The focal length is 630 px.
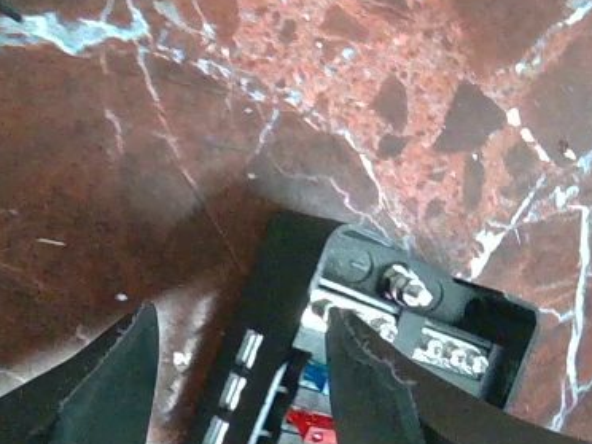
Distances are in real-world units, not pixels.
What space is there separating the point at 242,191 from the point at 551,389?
6.32 inches

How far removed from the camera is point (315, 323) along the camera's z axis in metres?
0.16

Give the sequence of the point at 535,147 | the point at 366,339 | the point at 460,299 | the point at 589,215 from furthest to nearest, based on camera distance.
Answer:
the point at 589,215
the point at 535,147
the point at 460,299
the point at 366,339

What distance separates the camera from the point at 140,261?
0.16m

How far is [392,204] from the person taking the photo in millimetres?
201

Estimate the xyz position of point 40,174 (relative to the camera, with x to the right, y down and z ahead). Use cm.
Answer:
(-6.2, -1.2, 14.6)

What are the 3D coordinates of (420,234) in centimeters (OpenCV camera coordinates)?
(4.1, 0.4, 20.9)

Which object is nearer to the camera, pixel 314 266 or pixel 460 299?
pixel 314 266

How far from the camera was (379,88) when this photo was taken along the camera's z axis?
19.2 centimetres

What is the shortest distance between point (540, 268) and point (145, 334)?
0.540 ft

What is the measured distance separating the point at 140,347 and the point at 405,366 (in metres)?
0.05

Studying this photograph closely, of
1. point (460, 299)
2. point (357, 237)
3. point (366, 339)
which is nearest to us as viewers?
point (366, 339)

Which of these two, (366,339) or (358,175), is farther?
(358,175)

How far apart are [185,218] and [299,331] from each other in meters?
0.04

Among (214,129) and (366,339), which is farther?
(214,129)

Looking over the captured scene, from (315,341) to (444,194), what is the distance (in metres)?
0.08

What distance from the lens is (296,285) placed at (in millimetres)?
156

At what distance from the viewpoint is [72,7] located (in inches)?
5.68

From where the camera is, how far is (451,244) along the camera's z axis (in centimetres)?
21.6

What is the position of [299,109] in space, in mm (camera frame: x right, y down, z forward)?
(1, -32, 179)

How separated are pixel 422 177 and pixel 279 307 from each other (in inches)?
2.92

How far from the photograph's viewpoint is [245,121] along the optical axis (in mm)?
171

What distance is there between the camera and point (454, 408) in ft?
0.28
